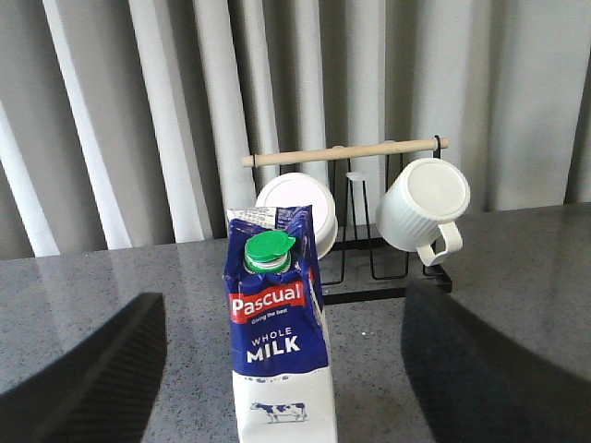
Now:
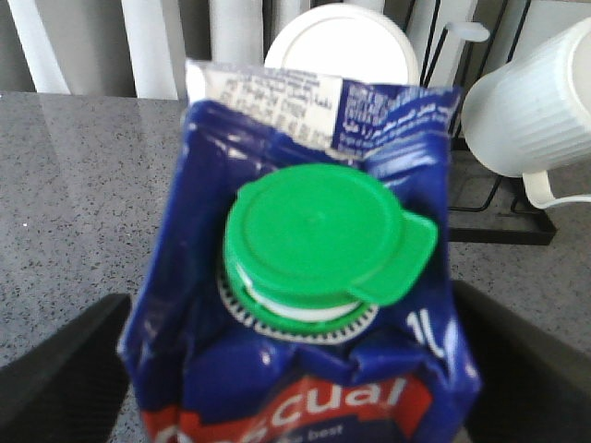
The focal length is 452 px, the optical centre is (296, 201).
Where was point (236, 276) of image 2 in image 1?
[248, 260]
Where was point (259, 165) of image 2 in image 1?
[252, 234]
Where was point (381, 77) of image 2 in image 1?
[314, 205]
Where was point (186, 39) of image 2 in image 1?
[207, 203]
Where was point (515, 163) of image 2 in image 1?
[407, 242]
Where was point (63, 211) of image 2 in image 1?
hidden
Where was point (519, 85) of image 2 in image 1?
[391, 199]
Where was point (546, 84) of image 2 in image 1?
[400, 196]
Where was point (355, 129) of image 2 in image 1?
[282, 222]
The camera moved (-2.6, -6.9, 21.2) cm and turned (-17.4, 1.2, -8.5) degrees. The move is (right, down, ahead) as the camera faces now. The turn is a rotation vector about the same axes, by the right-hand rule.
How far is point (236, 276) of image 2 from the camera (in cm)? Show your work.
Same point in image 1: (248, 260)
Lens distortion: small
Without the rotation = (248, 260) rotated by (17.4, -1.2, 8.5) degrees = (240, 113)
Parallax in y = 113 - 276 = -163 px
Pixels from centre = 113 - 201 = -88 px
Depth = (focal length × move down - pixels from centre × move ahead) / parallax = (452 × (-6.9) - (-88) × 21.2) / (-163) = (-3118.8 - (-1865.6)) / (-163) = -1253.2 / (-163) = 7.7 cm
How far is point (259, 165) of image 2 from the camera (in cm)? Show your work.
Same point in image 1: (252, 234)
Lens distortion: small
Without the rotation = (252, 234) rotated by (17.4, -1.2, 8.5) degrees = (247, 87)
Parallax in y = 87 - 165 = -78 px
Pixels from centre = 87 - 201 = -114 px
Depth = (focal length × move down - pixels from centre × move ahead) / parallax = (452 × (-6.9) - (-114) × 21.2) / (-78) = (-3118.8 - (-2416.8)) / (-78) = -702 / (-78) = 9.0 cm
